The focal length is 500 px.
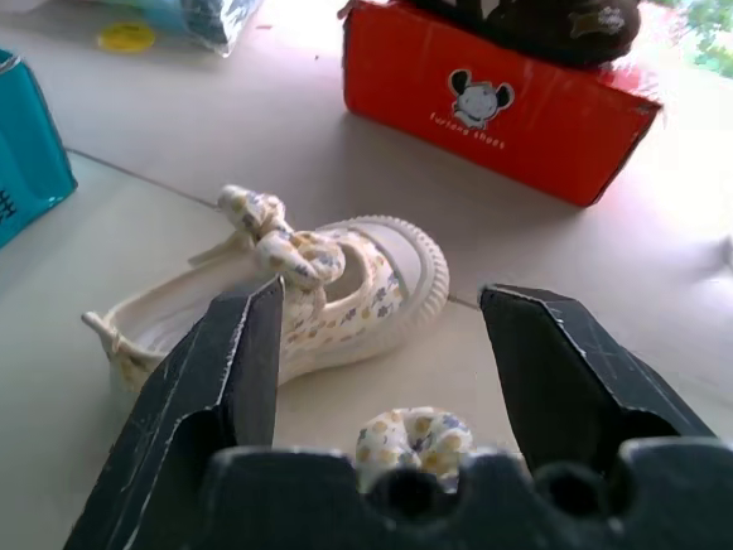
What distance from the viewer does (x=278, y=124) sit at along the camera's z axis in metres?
0.40

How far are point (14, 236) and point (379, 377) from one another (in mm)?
239

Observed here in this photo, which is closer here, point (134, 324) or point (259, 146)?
point (134, 324)

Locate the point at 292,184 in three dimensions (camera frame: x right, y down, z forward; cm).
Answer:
(-5.3, -6.4, 35.4)

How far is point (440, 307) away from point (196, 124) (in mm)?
249

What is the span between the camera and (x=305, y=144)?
38.5 cm

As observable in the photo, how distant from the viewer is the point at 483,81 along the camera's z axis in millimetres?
340

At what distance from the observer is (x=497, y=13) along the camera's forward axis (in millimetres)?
309

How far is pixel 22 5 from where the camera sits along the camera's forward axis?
464 mm

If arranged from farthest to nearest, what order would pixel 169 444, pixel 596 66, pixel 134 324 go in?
1. pixel 596 66
2. pixel 134 324
3. pixel 169 444

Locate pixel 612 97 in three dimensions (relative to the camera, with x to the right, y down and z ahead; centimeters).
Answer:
(15.2, -11.0, 31.0)

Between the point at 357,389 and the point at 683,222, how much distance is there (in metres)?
0.28

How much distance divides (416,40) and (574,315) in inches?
12.28

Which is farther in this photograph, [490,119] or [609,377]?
[490,119]

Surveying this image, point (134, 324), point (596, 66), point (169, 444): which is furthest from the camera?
point (596, 66)

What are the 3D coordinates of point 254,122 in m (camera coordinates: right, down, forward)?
(-0.090, -0.122, 0.396)

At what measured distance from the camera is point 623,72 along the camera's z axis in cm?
32.0

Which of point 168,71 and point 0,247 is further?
point 168,71

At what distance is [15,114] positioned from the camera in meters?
0.26

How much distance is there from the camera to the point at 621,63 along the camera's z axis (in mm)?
327

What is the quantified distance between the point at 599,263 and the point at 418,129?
16.6 cm

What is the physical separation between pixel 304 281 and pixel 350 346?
5.6 centimetres

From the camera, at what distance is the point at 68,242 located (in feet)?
0.99
